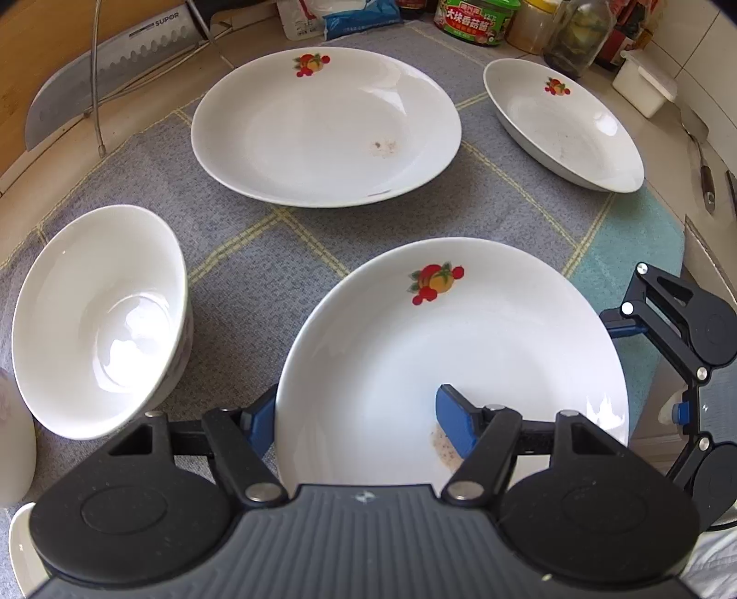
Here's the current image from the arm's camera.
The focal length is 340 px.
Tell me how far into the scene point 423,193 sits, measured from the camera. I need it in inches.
It's roughly 8.4 inches from the lens.
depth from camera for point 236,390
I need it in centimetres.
15.7 centimetres from the camera.
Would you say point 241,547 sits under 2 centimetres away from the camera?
No.
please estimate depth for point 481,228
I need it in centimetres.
That's 20.7 centimetres.
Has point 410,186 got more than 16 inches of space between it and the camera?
No.
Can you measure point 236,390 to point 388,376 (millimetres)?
Straight line: 75 millimetres.
